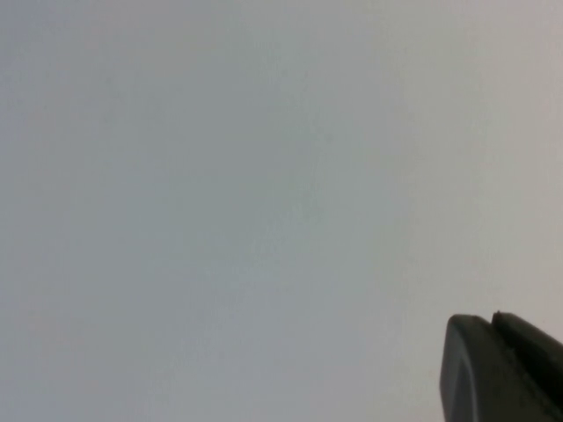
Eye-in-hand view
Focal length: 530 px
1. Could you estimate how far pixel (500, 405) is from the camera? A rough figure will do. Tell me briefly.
Looking through the camera, pixel (500, 405) is about 8 cm away.
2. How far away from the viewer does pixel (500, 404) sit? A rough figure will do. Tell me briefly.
The distance between the lens and pixel (500, 404) is 8 cm.
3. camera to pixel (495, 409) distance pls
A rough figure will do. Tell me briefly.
Looking through the camera, pixel (495, 409) is about 8 cm away.
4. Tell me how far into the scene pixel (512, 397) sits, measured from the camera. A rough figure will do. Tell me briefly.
The photo places pixel (512, 397) at a depth of 8 cm.
